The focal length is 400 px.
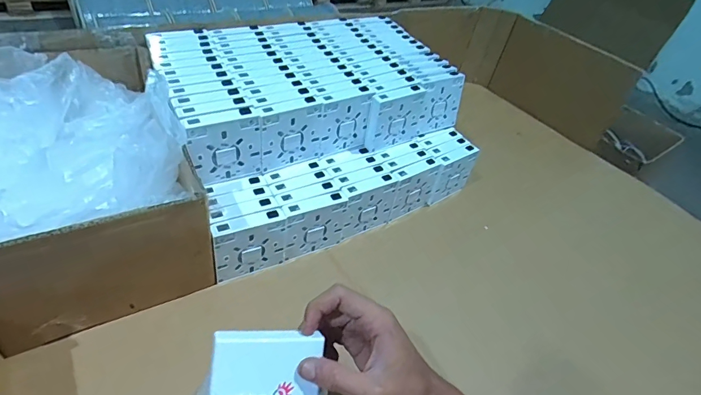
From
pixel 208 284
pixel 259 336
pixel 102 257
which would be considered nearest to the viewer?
pixel 259 336

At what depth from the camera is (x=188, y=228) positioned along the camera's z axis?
403 mm

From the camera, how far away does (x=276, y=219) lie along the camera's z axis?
472mm

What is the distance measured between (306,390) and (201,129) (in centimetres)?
29.2

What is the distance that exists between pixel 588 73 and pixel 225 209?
76.8 centimetres

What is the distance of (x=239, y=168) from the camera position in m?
0.504

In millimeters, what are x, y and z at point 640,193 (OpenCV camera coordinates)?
(576, -8, 795)

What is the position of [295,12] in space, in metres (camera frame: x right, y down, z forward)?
(-0.350, -1.188, 2.566)

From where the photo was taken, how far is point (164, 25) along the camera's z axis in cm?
220.9

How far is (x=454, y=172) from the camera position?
645 mm

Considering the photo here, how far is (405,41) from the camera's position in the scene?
2.309 feet

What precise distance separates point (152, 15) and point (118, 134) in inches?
86.55

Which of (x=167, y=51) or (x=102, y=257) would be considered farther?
(x=167, y=51)

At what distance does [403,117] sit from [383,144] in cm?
5.0

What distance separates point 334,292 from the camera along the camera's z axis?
335 mm

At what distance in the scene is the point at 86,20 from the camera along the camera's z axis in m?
2.079

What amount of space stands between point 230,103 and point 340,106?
0.143 meters

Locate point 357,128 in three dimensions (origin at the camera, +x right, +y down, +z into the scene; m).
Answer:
(0.009, -0.100, 0.580)

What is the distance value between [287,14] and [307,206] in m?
2.307

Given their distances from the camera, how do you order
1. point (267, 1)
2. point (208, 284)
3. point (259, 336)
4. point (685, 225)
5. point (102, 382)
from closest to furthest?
1. point (259, 336)
2. point (208, 284)
3. point (102, 382)
4. point (685, 225)
5. point (267, 1)

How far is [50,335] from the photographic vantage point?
15.69 inches

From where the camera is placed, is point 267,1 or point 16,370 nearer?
point 16,370

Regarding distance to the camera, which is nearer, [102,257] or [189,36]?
[102,257]
